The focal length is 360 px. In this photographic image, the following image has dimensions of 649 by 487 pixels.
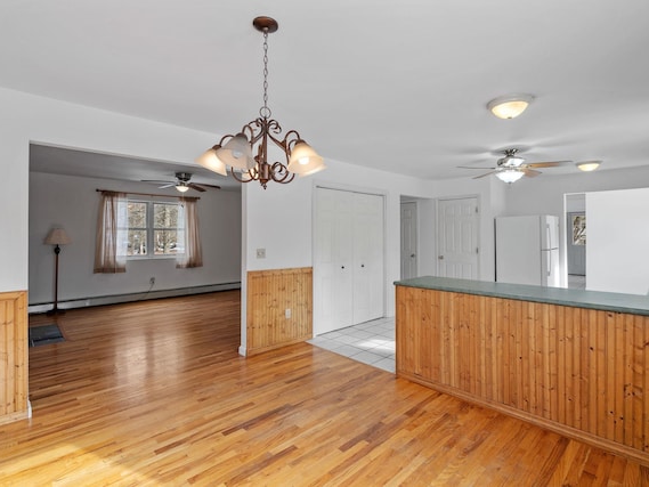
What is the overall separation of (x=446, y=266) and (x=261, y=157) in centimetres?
501

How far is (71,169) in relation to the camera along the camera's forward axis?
5885mm

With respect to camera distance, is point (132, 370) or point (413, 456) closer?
point (413, 456)

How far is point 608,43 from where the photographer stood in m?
1.86

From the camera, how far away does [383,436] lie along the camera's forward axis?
92.2 inches

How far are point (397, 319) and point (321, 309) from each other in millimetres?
1598

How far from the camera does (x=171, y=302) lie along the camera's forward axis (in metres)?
7.10

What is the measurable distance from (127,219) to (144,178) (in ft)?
3.39

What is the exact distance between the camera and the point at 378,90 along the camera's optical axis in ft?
8.33

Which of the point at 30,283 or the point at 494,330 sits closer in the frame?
the point at 494,330

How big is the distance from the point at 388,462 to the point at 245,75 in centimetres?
253

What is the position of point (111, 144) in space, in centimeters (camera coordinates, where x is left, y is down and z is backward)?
(178, -83, -308)

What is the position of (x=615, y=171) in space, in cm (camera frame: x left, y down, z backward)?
(-433, -107, -514)

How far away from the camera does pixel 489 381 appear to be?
2671mm

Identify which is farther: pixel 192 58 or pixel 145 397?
pixel 145 397

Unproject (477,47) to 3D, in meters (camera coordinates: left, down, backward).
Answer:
(-0.84, -1.08, -1.94)

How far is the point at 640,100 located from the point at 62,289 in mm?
8176

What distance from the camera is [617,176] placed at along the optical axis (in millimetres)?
5112

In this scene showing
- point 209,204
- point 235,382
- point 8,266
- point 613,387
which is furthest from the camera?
point 209,204

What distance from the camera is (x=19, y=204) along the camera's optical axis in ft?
8.80

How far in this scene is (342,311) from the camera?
505 cm

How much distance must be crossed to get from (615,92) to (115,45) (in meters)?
3.28

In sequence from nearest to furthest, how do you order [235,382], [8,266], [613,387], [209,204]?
[613,387], [8,266], [235,382], [209,204]
